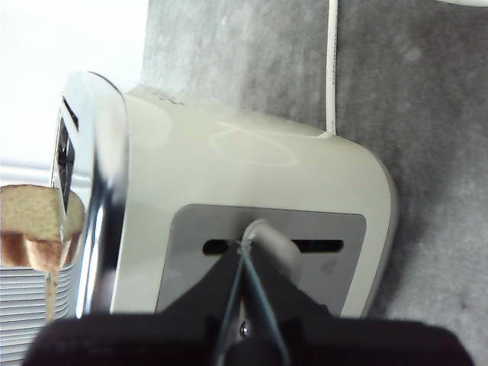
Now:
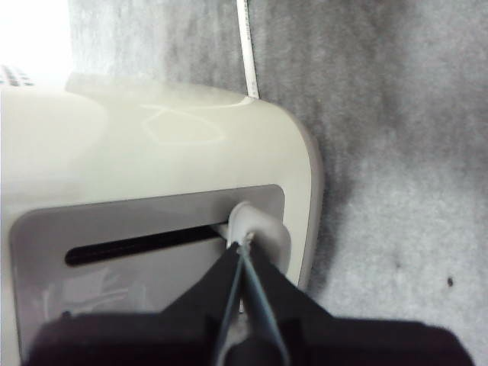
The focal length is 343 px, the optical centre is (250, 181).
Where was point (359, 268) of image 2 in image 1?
[423, 304]
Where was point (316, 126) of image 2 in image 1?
[393, 169]
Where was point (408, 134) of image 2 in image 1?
[487, 187]
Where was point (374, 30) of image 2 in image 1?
[463, 93]
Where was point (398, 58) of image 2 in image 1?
[484, 120]
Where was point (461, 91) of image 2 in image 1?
out of view
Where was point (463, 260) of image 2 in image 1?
out of view
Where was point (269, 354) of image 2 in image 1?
on the gripper
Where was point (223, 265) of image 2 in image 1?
on the gripper
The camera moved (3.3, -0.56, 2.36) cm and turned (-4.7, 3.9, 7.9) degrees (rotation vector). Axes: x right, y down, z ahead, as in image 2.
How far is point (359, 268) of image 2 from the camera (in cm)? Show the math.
Match in image 1: (423, 304)
Lens distortion: small
Without the rotation = (423, 304) rotated by (4.7, -3.9, -7.9) degrees = (404, 248)
Parallax in x = 404 - 359 = 45 px
Pixels from centre = 404 - 250 = 154 px
Depth = (focal length · move right - pixels from centre · move ahead) / parallax = (343 · 3.3 - 154 · 2.36) / 45 = (1131.9 - 363.44) / 45 = 768.46 / 45 = 17.1 cm
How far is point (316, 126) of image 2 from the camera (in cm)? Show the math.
Match in image 1: (393, 169)
Lens distortion: small
Without the rotation = (393, 169) rotated by (4.7, -3.9, -7.9) degrees = (363, 124)
Parallax in x = 363 - 316 = 47 px
Pixels from centre = 363 - 250 = 113 px
Depth = (focal length · move right - pixels from centre · move ahead) / parallax = (343 · 3.3 - 113 · 2.36) / 47 = (1131.9 - 266.68) / 47 = 865.22 / 47 = 18.4 cm
